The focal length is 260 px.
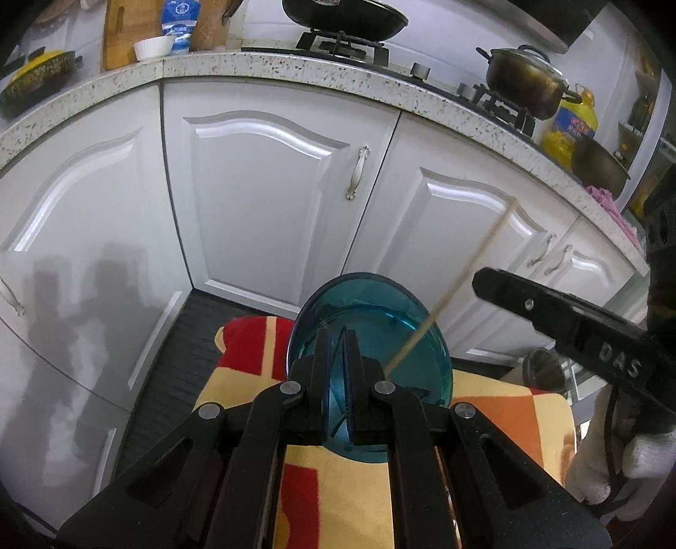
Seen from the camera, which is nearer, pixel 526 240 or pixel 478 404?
pixel 478 404

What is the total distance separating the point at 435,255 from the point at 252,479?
548mm

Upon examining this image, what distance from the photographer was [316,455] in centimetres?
21.2

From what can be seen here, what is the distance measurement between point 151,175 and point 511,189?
0.71 meters

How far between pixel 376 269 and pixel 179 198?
0.50 metres

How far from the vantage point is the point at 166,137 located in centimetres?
40.4

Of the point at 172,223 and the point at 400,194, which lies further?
the point at 172,223

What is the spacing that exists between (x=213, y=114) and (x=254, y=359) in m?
0.42

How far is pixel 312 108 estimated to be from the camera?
350 millimetres

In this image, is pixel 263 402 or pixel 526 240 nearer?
pixel 263 402

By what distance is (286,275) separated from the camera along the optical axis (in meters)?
0.66

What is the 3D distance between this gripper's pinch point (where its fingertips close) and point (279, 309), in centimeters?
66.1

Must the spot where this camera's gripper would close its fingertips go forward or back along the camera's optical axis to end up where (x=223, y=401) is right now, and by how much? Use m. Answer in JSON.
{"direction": "forward", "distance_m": 0.095}

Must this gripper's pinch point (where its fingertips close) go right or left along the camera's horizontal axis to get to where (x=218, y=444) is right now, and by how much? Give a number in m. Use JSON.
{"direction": "left", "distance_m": 0.031}

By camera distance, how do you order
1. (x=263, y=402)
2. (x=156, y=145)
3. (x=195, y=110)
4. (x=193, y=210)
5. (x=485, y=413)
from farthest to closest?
(x=193, y=210), (x=156, y=145), (x=195, y=110), (x=485, y=413), (x=263, y=402)

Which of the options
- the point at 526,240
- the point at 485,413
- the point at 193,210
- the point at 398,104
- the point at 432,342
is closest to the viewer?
the point at 432,342

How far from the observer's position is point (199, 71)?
11.18 inches

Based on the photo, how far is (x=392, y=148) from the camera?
382 mm

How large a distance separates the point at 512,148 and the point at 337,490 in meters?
0.51

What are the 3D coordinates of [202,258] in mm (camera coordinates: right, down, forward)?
(-374, -50, 674)

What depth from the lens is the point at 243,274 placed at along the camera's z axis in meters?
0.69

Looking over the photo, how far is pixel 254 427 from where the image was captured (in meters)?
0.06

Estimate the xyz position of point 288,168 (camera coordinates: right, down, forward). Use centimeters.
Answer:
(-8.2, -19.5, 43.8)

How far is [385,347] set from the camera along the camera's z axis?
18.8 cm

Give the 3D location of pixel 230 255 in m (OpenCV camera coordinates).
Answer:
(-0.272, -0.055, 0.641)

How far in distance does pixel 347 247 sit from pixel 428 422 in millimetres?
503

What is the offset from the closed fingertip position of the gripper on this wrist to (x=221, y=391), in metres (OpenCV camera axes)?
(-0.116, 0.084, 0.101)
